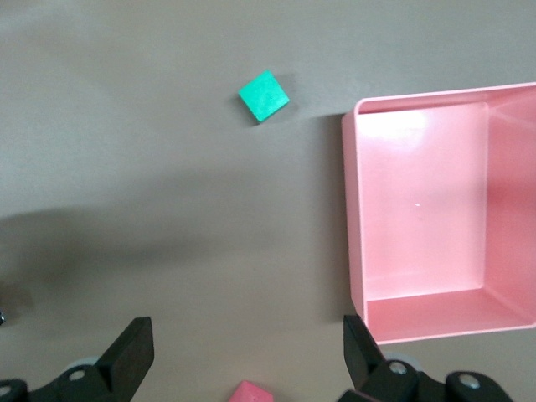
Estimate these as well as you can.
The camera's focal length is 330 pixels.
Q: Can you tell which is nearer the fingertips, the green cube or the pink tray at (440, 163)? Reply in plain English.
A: The green cube, it's closer.
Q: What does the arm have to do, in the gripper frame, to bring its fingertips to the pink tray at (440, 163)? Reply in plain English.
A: Shift 27.3 cm to the right, 8.0 cm up and 33.5 cm forward.
